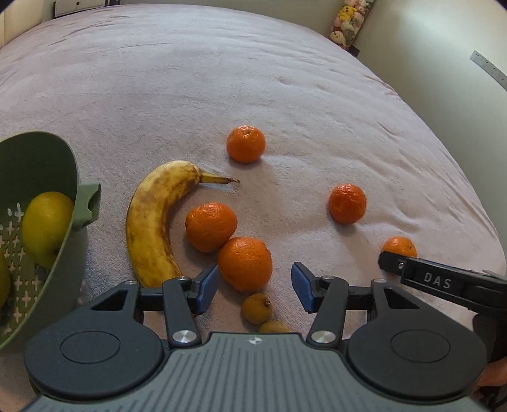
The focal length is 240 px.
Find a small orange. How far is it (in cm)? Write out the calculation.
Position in the image: (245, 263)
Edges: (245, 236), (245, 291)
Size in pixels = 291 − 236 = 55 px
Real size ≈ 4.5 cm
Depth = focal length × real size / size in pixels = 240 × 4.5 / 55 = 19.6 cm
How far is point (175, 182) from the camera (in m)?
0.208
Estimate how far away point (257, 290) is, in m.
0.199
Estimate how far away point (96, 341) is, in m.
0.050
